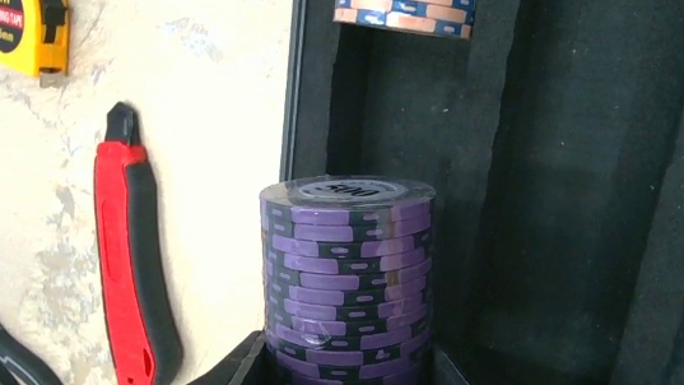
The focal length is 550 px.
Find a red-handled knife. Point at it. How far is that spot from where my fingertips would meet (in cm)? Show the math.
Where the fingertips would meet: pixel (350, 342), depth ≈ 14.6 cm
Red-handled knife: pixel (144, 338), depth ≈ 28.5 cm
Forward = object depth − fingertip depth = 28.5 − 14.6 = 13.9 cm
Right of the fingertips ≈ -10.9 cm
Down from the fingertips ≈ 3.3 cm
Straight-line distance = √(forward² + right² + down²) = √(13.9² + (-10.9)² + 3.3²) = 18.0 cm
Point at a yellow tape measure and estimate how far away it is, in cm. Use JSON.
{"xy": [21, 4], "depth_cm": 28.0}
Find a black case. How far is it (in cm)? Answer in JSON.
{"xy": [643, 135], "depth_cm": 14.8}
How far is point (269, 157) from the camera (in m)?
0.25
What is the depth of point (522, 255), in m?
0.17
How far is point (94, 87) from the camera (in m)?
0.29
